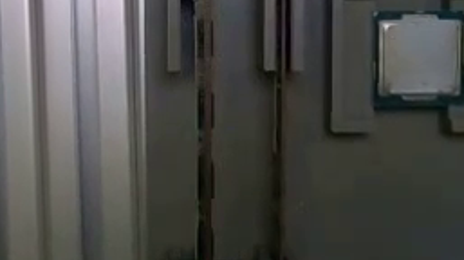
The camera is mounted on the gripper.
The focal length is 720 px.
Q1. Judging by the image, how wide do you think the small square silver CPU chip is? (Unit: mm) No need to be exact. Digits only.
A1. 34

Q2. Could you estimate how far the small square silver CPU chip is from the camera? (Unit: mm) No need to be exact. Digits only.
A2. 274

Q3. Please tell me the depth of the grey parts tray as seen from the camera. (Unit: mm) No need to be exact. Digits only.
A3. 290

